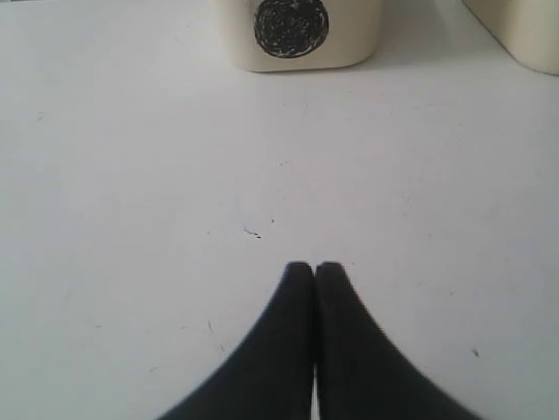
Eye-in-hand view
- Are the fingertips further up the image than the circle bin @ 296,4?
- no
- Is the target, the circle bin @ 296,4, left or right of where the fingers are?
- left
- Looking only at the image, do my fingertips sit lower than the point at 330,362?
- no
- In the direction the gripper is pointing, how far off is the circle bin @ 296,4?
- 14.1 inches
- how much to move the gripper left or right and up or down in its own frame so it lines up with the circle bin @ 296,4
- left 0.5 inches, then up 1.8 inches
